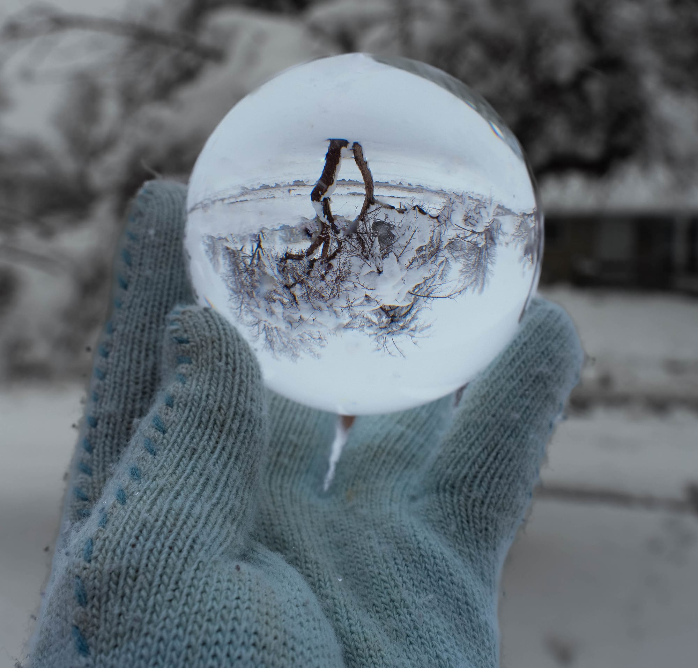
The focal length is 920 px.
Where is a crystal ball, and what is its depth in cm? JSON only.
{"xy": [365, 231], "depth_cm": 19.8}
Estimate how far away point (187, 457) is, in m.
0.211
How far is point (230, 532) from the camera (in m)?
0.208
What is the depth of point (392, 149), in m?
0.199
